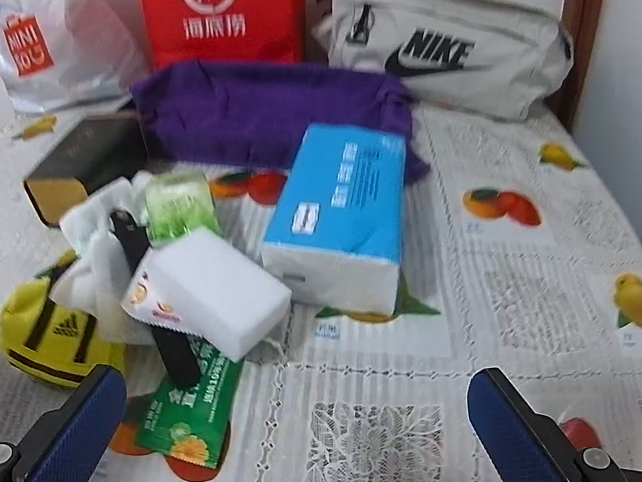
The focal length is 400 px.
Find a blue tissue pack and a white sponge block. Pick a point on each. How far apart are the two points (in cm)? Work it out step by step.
Blue tissue pack: pixel (334, 231), depth ~ 25.2 cm
White sponge block: pixel (221, 293), depth ~ 23.2 cm
Offset across the image ~ 7.7 cm
Depth offset = 25.2 - 23.2 = 2.0 cm
Straight-line distance = sqrt(offset across the image**2 + depth offset**2) = sqrt(7.7**2 + 2.0**2) = 8.0 cm
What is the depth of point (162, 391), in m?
0.232
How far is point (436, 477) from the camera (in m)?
0.193
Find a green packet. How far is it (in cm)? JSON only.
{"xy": [184, 424], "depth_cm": 21.7}
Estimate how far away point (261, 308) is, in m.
0.231
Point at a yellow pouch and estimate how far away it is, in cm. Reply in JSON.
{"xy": [50, 341], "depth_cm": 23.9}
